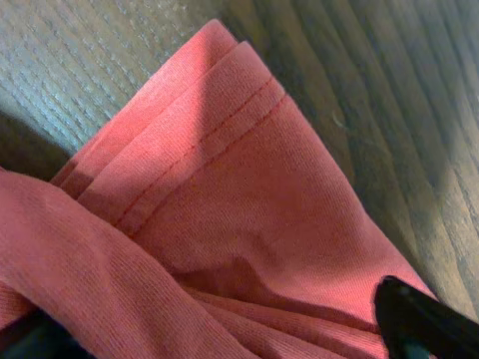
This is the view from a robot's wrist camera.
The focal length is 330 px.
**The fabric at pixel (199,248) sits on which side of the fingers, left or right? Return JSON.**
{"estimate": "left"}

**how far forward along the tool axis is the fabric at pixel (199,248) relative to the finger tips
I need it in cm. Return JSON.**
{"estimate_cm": 1.4}

